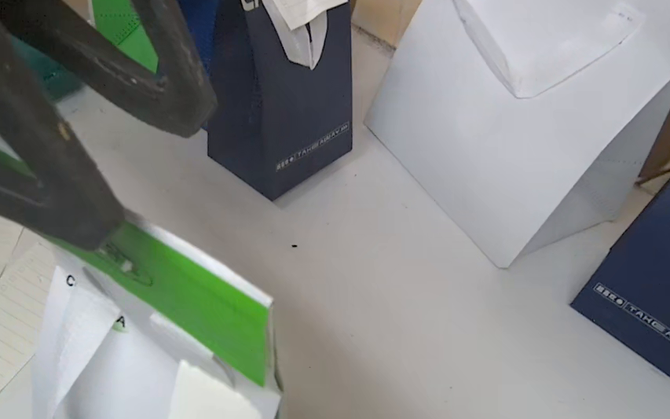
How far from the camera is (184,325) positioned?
0.440 ft

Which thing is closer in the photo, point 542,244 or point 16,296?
point 16,296

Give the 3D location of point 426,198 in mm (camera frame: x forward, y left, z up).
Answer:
(573, -91, 7)

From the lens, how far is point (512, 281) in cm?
51.4

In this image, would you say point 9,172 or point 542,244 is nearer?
point 9,172

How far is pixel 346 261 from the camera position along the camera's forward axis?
19.48 inches

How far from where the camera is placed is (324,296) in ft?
1.514

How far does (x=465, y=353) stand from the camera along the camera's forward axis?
0.450 meters

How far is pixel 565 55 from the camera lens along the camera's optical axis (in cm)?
47.2

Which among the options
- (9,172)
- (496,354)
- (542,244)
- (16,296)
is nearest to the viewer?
(9,172)

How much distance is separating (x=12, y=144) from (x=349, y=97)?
1.499 ft

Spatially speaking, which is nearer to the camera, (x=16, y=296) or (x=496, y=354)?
(x=16, y=296)

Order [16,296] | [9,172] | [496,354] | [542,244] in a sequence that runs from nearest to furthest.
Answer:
[9,172] < [16,296] < [496,354] < [542,244]

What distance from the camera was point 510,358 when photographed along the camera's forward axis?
455 millimetres

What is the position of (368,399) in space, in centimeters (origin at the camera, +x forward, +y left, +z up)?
(40.3, -2.5, -13.8)

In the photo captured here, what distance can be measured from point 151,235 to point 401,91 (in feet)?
1.587

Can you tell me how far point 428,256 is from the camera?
1.698ft

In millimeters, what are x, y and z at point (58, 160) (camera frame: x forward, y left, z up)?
(104, 58, 9)

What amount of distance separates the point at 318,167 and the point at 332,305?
0.479 feet

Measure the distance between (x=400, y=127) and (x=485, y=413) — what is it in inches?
11.12

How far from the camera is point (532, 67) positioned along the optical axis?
1.598 ft

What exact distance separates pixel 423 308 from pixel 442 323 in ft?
0.064

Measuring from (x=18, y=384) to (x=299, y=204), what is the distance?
0.295 metres
